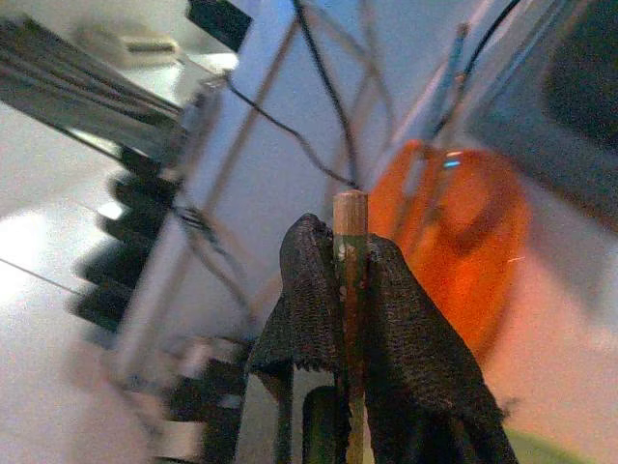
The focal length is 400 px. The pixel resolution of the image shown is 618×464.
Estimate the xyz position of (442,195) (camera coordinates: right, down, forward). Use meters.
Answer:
(0.085, -0.023, 0.248)

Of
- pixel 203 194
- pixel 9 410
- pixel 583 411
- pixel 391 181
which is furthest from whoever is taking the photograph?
pixel 9 410

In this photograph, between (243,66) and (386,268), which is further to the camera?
(243,66)

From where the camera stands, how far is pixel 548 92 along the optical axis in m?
0.285

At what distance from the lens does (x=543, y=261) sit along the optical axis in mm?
205

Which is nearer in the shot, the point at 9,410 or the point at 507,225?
the point at 507,225

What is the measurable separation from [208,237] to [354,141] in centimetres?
22.7

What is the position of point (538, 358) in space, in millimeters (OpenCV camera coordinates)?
(106, 59, 179)

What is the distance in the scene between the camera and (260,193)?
0.478 metres

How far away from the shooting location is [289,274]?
8.0cm

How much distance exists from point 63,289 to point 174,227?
40.5 cm

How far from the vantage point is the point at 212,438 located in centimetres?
50.9

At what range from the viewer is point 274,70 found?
0.410 m

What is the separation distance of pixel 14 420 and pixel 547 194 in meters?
0.708

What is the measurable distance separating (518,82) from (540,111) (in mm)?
57

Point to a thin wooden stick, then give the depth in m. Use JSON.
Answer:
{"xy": [350, 280], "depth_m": 0.082}

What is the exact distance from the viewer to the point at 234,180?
47.4 cm

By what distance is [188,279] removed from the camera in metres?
0.554
